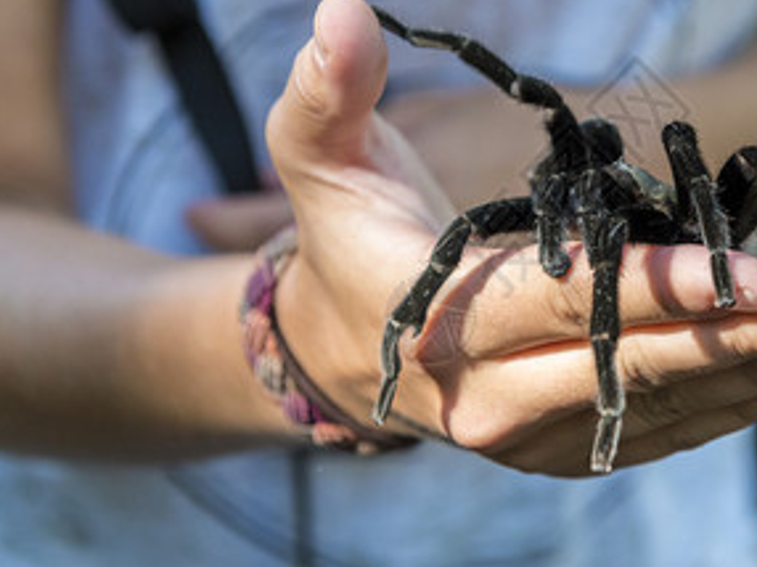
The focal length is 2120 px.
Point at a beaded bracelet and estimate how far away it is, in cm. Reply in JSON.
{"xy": [292, 372], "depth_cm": 57.2}
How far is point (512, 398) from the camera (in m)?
0.516
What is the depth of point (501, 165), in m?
0.645
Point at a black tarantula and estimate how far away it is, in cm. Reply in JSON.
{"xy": [612, 221], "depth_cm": 52.4}
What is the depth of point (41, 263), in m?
0.613
